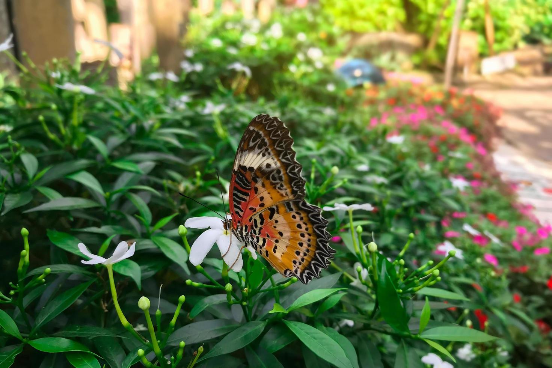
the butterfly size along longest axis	70 mm
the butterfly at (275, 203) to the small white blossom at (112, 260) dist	70 mm
